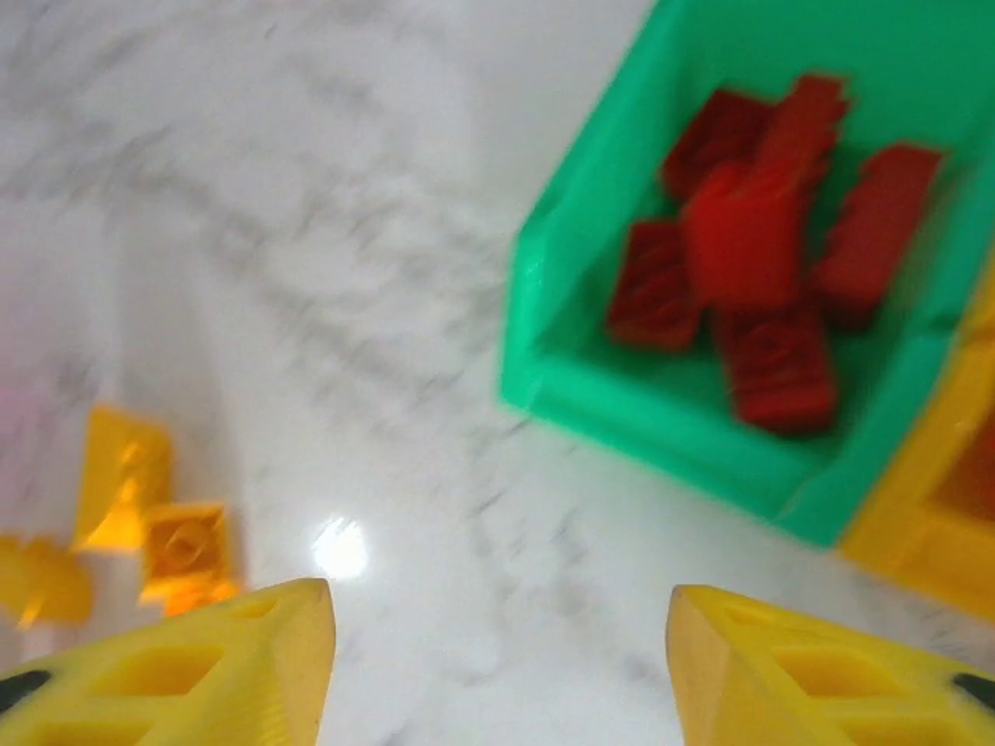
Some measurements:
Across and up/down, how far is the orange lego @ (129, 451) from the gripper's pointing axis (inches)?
Left 6.5 in, then down 2.7 in.

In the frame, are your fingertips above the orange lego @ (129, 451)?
No.

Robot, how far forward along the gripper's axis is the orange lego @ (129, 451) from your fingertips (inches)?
6.2 in.

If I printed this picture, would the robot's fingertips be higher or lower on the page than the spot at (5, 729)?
Higher.

